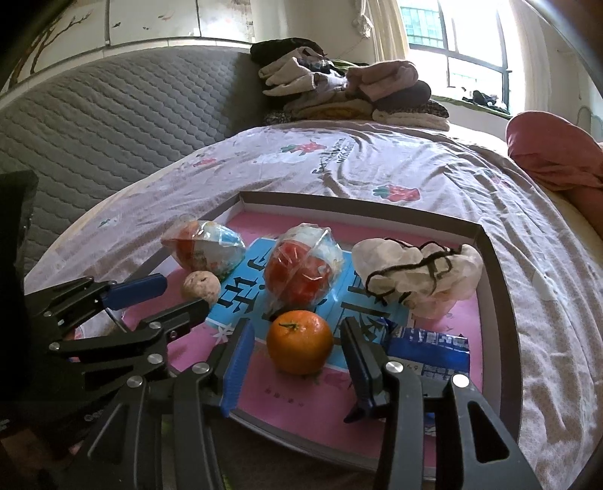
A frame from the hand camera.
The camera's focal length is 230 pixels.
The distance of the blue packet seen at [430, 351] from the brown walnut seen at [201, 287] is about 0.160 m.
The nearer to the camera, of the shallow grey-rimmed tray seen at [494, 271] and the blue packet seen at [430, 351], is the blue packet.
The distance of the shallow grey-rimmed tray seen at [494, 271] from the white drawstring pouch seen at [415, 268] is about 0.117 m.
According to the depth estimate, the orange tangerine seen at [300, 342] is 0.116 m from the camera.
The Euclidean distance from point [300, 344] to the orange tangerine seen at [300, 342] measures 0.001 m.
